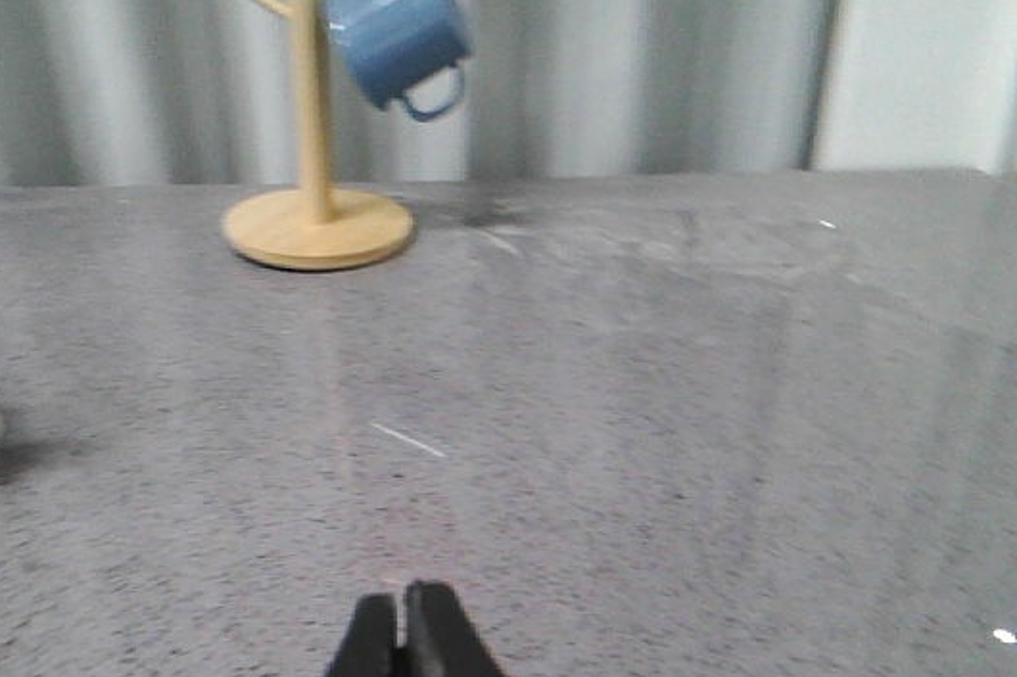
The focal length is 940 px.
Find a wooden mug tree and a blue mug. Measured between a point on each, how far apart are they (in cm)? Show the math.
Wooden mug tree: at (315, 225), depth ≈ 62.7 cm
Blue mug: at (396, 25), depth ≈ 53.2 cm
Offset across the image ≈ 10.7 cm
Depth offset = 62.7 - 53.2 = 9.5 cm
Straight-line distance = √(offset across the image² + depth offset²) = √(10.7² + 9.5²) = 14.3 cm
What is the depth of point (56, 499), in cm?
38.5
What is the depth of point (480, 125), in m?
0.752
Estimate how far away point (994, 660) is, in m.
0.301
